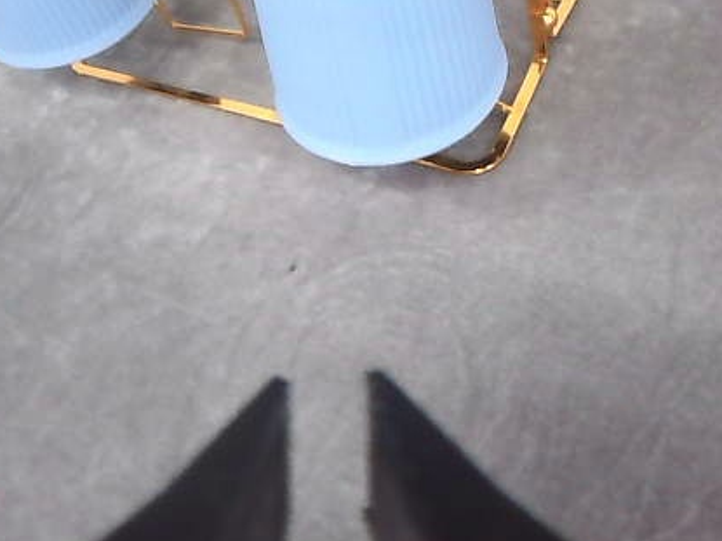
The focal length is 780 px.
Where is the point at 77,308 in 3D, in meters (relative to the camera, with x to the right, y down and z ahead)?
(-0.110, 0.015, 0.304)

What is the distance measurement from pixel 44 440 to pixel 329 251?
0.396ft

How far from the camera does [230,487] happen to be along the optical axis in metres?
0.09

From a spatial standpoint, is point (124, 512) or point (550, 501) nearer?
point (550, 501)

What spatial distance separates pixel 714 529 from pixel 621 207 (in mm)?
106

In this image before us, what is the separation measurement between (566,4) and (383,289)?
0.15m

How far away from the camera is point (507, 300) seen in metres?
0.27

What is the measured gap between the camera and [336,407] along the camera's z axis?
260 mm

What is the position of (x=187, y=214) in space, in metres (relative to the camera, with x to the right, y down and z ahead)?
(-0.071, -0.023, 0.317)

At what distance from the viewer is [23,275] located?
31.9 centimetres

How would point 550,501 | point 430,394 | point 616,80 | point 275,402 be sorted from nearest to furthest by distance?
point 275,402, point 550,501, point 430,394, point 616,80

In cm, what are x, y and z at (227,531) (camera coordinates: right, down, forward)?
(-1.4, 2.6, 8.1)

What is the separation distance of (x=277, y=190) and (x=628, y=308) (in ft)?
0.45

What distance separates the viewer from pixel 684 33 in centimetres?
30.8

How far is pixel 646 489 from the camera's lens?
22.9 cm

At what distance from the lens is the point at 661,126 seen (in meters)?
0.29

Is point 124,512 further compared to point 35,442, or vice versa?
point 35,442

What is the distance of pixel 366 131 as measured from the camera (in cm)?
24.7

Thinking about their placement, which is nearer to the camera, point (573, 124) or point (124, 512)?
point (124, 512)

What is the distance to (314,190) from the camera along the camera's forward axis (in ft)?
1.01

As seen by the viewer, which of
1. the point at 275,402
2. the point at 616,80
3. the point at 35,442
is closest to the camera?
the point at 275,402

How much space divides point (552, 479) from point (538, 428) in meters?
0.01

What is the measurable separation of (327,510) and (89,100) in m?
0.23
